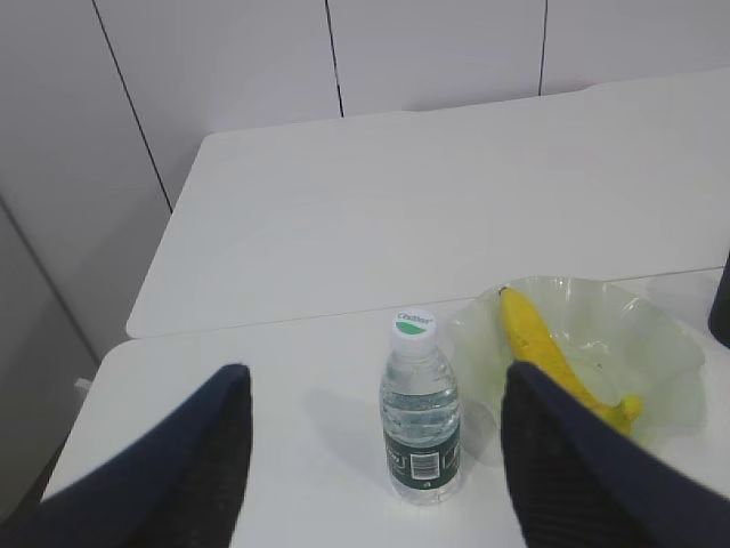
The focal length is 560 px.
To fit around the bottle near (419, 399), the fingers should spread 2 in.
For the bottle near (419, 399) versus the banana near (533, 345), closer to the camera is the bottle.
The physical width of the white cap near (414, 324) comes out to 1 in.
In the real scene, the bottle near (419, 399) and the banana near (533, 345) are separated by 7 in, point to point.
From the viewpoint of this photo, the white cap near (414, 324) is 14 in away.
